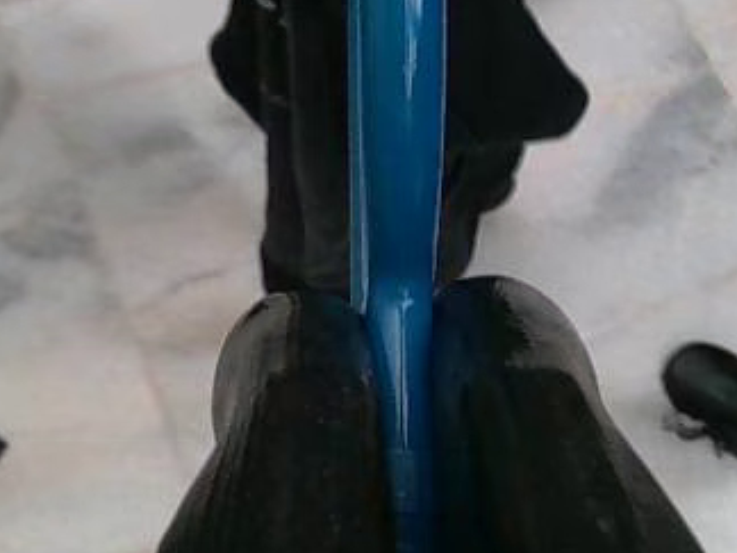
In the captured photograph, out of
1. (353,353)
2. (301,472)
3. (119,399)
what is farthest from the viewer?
(119,399)

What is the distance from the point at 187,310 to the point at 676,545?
80.7cm

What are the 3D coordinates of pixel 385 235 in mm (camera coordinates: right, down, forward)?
(2, -4, 97)

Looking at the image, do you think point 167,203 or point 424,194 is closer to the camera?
point 424,194

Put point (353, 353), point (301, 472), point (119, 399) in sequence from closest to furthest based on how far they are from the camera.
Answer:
1. point (301, 472)
2. point (353, 353)
3. point (119, 399)

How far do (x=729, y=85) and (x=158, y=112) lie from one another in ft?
1.81

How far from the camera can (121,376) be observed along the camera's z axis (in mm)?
835

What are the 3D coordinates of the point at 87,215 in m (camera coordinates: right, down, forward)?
(-0.272, -0.059, 0.878)

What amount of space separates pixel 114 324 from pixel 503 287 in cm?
79.3

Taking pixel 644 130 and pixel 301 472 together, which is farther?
pixel 644 130

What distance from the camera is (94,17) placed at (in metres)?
0.93

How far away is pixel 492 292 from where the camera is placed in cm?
9.5

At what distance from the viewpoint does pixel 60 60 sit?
3.024ft

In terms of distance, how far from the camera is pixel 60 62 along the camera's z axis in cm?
92.1

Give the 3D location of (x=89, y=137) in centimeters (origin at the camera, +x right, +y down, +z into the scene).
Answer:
(-27.6, -13.7, 89.8)

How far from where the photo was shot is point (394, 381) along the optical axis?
93 millimetres

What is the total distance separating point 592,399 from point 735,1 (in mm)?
944

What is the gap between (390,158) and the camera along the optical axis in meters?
0.10

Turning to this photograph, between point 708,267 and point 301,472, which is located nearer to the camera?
point 301,472

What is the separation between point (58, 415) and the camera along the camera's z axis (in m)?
0.83

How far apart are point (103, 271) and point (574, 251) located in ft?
1.44

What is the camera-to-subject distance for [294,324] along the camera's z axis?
0.09m
